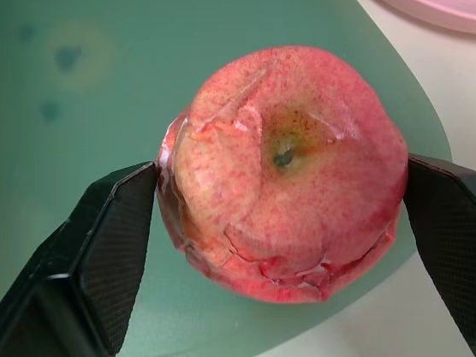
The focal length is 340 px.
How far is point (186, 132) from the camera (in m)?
0.082
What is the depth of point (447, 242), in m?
0.075
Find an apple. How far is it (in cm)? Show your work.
Pixel: (282, 162)
Opposite edges: (195, 267), (372, 90)
Size in pixels = √((372 - 195)² + (267 - 90)²) = 250 px
Actual size ≈ 6.5 cm
Distance = focal length · actual size / size in pixels = 340 · 6.5 / 250 = 8.8 cm
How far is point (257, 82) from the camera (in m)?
0.085
